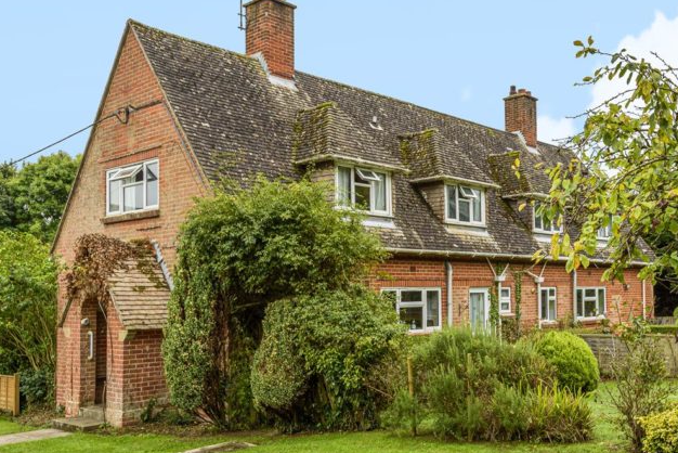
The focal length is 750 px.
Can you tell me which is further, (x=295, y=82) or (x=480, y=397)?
(x=295, y=82)

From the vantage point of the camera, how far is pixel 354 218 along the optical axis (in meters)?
14.7

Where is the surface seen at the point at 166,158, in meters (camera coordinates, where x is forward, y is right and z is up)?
(18.51, -4.08, 1.60)

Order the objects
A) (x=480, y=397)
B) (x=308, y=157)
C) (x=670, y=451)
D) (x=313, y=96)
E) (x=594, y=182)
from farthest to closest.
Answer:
(x=313, y=96) → (x=308, y=157) → (x=480, y=397) → (x=670, y=451) → (x=594, y=182)

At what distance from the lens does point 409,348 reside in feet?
41.7

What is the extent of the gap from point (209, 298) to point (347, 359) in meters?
3.05

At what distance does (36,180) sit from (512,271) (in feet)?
98.1

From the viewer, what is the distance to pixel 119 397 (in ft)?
49.8

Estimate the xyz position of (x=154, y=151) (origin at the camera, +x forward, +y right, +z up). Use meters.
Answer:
(18.96, -4.46, 1.82)

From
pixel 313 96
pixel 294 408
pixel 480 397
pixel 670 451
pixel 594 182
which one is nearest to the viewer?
pixel 594 182

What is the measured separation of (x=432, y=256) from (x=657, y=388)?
11123 mm

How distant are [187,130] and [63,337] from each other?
5.43 meters

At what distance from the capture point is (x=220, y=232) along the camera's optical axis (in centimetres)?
1400

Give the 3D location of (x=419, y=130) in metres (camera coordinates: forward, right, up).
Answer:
(25.70, 2.76, 3.26)

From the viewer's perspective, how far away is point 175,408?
15.2 metres

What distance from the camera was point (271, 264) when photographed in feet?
44.7

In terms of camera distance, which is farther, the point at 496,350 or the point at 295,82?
the point at 295,82

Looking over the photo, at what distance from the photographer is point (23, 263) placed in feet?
64.3

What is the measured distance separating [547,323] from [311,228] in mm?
13375

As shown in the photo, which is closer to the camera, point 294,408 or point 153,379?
point 294,408

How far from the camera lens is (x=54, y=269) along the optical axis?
777 inches

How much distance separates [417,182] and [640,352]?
1264 cm

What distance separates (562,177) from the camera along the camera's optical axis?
6.62m
